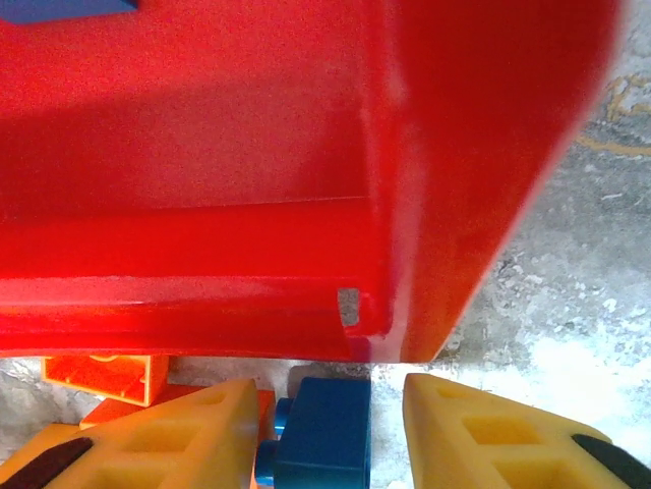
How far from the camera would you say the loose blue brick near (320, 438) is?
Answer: 8.9 centimetres
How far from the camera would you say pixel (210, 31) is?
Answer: 8.9 centimetres
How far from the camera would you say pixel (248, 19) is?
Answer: 8.7 centimetres
